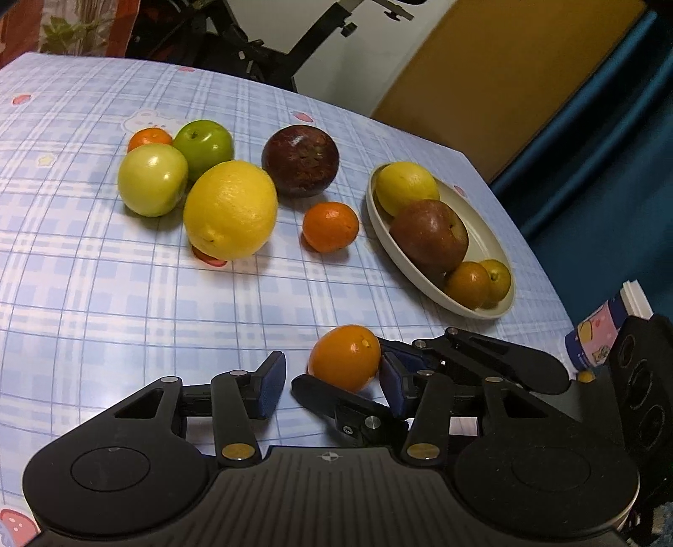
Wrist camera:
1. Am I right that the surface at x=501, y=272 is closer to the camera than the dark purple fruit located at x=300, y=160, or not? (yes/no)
no
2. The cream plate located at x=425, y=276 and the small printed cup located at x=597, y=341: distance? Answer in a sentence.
The distance is about 28.0 centimeters.
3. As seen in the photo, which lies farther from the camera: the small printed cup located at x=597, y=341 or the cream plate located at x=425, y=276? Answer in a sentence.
My answer is the small printed cup.
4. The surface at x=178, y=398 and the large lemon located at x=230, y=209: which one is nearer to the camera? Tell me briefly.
the surface at x=178, y=398
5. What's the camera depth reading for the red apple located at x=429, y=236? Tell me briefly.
Maybe 21.6 centimeters.
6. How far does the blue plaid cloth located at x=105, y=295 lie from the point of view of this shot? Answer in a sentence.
The blue plaid cloth located at x=105, y=295 sits about 13.5 centimeters away.
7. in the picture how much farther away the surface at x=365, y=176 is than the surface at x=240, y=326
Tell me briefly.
Just about 15.9 centimeters.
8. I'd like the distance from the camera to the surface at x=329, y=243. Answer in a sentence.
I'd say 21.2 centimeters.
